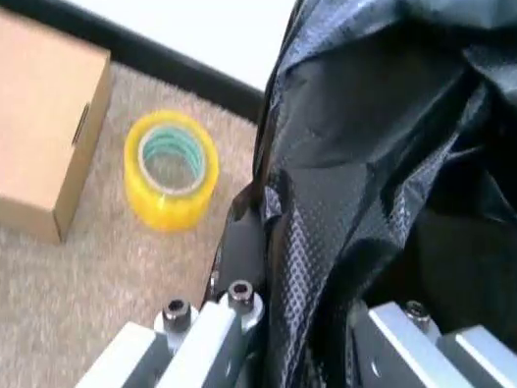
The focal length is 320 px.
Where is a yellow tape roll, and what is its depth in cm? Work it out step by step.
Pixel: (166, 207)
Endpoints: (125, 170), (218, 170)
Size in pixels = 218 − 125 = 93 px
Real size ≈ 11.4 cm
Distance = focal length × real size ÷ size in pixels = 320 × 11.4 ÷ 93 = 39.2 cm
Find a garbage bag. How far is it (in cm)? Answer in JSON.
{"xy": [378, 50], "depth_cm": 11.6}
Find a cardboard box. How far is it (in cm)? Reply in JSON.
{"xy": [23, 89], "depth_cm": 34.9}
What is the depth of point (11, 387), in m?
0.288
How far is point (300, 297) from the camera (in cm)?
8.8
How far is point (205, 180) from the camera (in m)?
0.407
